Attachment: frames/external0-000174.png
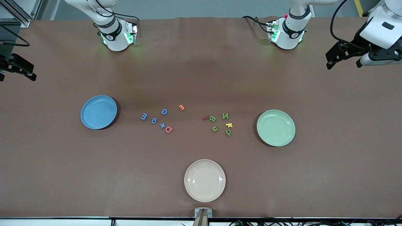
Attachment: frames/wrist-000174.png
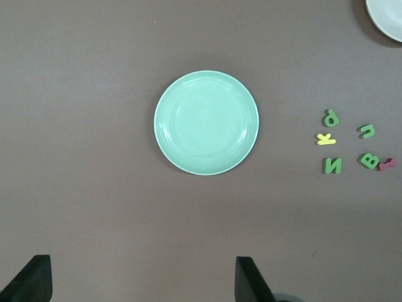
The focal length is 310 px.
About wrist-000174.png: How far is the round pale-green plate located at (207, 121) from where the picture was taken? 61.9 cm
